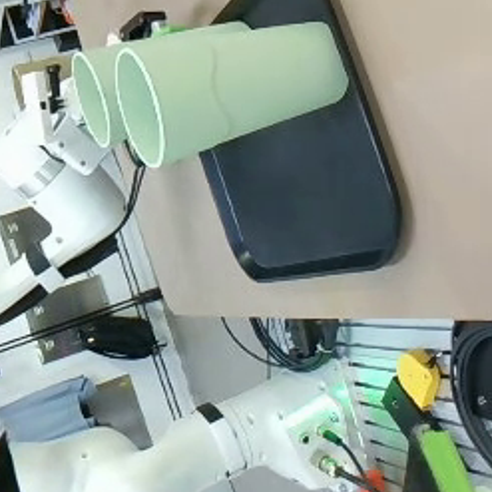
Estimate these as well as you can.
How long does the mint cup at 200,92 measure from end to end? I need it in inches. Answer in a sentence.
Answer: The object referred to as the mint cup at 200,92 is roughly 6.6 inches long.
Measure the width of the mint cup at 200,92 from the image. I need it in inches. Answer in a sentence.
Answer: To grasp the mint cup at 200,92, the gripper must open about 2.8 inches.
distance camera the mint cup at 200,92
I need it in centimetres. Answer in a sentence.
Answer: The z-distance from the camera to the mint cup at 200,92 is 47.4 centimetres.
